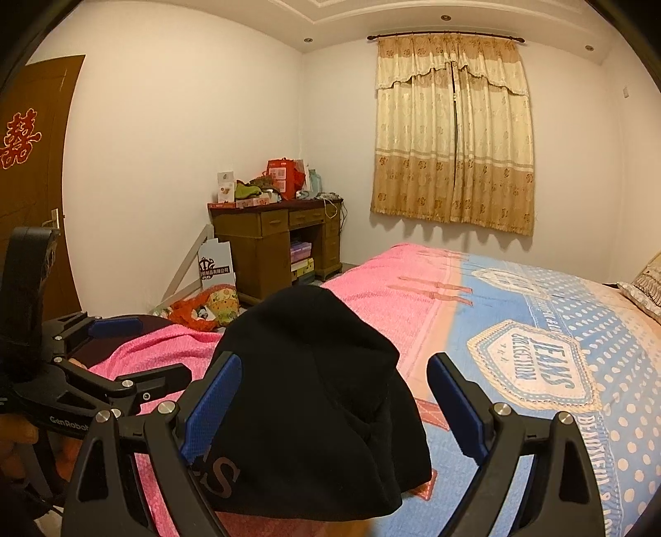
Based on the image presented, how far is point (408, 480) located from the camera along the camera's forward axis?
182mm

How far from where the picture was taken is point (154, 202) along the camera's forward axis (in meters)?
1.334

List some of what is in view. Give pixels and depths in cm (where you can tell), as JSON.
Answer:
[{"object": "cluttered wooden desk", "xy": [272, 244], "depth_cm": 168.4}, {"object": "door", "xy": [37, 186]}]

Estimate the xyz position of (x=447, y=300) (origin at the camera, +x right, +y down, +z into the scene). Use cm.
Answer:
(32.5, 4.4, 67.7)

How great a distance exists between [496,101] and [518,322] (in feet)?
6.197

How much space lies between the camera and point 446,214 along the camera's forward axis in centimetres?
182.9

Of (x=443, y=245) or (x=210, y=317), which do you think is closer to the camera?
(x=210, y=317)

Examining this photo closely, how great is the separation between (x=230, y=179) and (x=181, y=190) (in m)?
0.369

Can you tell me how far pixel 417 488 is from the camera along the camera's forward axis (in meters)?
0.188

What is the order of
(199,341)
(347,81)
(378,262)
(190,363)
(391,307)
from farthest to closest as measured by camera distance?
(347,81) → (378,262) → (391,307) → (199,341) → (190,363)

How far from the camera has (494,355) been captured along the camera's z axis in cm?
42.4

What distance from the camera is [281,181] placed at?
2.021 m

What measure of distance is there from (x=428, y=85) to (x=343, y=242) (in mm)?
1701

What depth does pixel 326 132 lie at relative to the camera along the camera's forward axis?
2.185 meters

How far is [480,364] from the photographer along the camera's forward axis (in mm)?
396

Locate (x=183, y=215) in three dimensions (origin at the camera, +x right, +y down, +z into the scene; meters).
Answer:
(-1.071, -0.501, 1.560)

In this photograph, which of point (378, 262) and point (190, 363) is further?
point (378, 262)

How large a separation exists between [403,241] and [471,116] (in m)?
1.265
